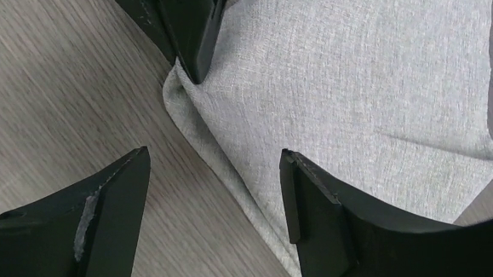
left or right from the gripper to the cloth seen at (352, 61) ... right
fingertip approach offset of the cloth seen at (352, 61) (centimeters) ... 11.2
